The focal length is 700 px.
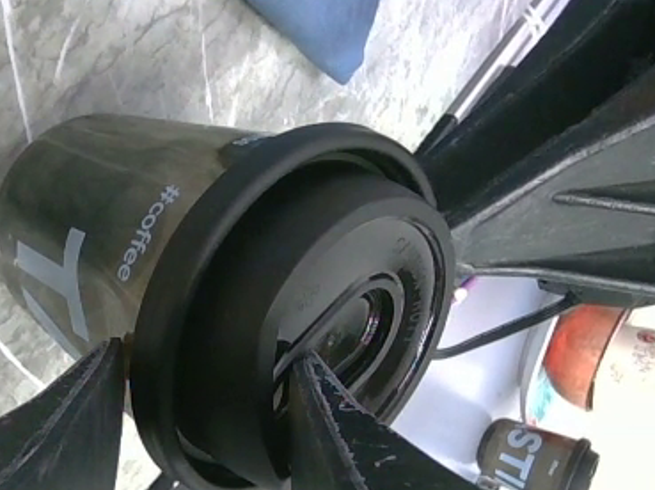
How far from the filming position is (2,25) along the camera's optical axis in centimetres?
17.4

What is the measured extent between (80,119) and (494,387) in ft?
2.033

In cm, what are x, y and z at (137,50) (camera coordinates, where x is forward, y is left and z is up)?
(21.6, 6.0, 6.1)

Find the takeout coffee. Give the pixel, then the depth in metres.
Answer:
(199, 293), 0.126 metres

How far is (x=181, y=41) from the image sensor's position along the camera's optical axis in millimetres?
232

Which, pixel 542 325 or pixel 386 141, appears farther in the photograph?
pixel 542 325

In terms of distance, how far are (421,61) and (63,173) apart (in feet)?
0.871

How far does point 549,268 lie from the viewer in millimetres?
199

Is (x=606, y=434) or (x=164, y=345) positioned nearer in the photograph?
(x=164, y=345)

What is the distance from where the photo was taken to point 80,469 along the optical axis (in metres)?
0.097

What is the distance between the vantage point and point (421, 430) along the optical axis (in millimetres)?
571

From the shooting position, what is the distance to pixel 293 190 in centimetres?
13.5

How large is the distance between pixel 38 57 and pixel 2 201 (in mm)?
42

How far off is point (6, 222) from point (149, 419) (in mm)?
79

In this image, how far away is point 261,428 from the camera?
0.126 meters

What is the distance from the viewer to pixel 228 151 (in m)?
0.142

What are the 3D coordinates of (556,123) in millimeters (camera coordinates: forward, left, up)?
(210, -64, 34)

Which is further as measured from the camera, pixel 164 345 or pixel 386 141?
pixel 386 141
